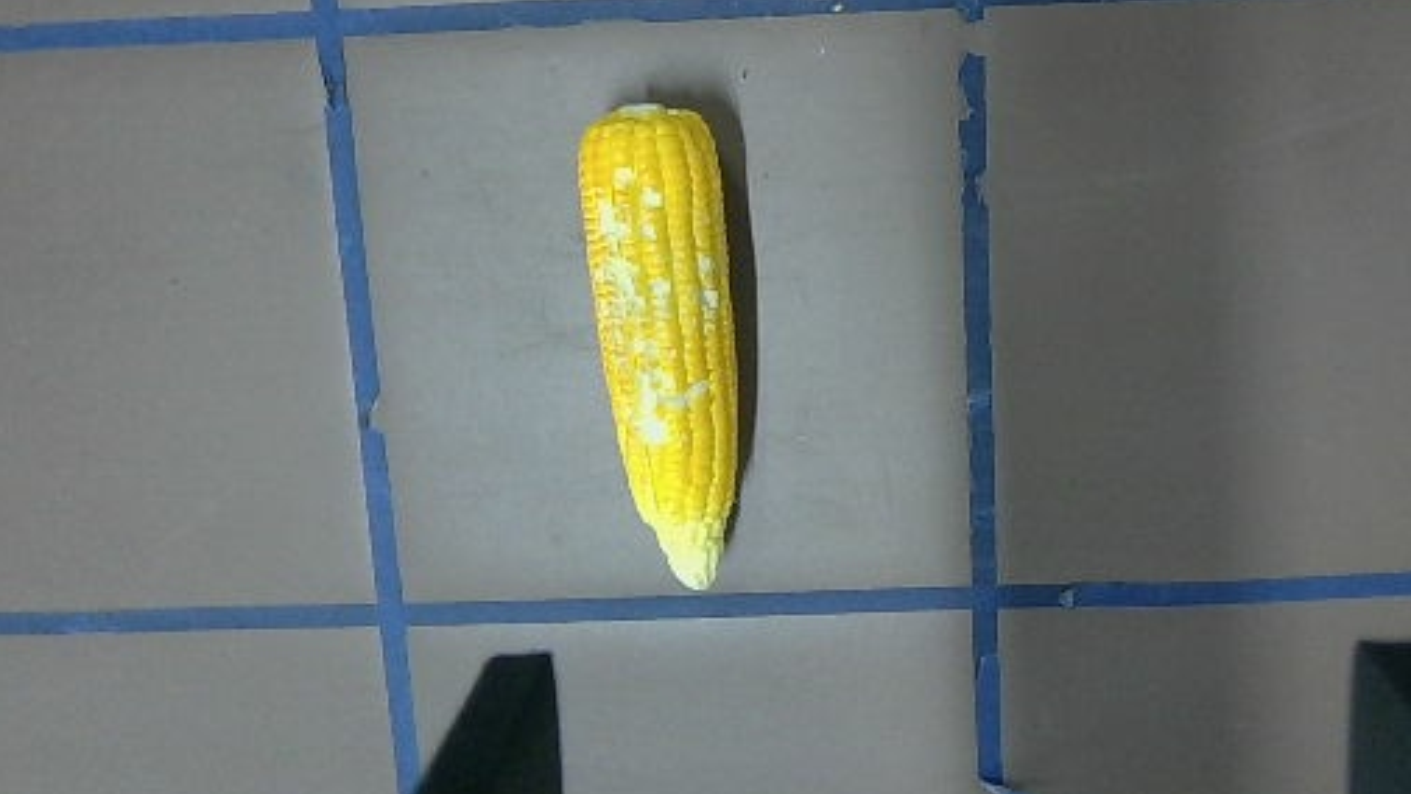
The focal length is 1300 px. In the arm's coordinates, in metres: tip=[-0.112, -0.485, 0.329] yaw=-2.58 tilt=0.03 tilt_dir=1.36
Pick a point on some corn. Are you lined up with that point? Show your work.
Corn: at (652, 194)
Going straight down, the gripper lands at: (899, 247)
Gap right in the image ≈ -0.085 m
Gap up in the image ≈ 0.029 m
Image right, in the arm's axes = (cos(yaw), sin(yaw)) = (cos(-2.58), sin(-2.58)) = (-0.846, -0.533)
Image up, in the arm's axes = (-sin(yaw), cos(yaw)) = (0.533, -0.846)
Move = gap right × image right + gap up × image up = -0.085 × (-0.846, -0.533) + 0.029 × (0.533, -0.846) = (0.087, 0.021) m
New position = tip + move = (-0.112, -0.485) + (0.087, 0.021) = (-0.025, -0.464) m
Distance to move = √(0.087² + 0.021²) = 0.089 m
Lined up (within 0.02 m)? 0.089 ≥ 0.02, so no
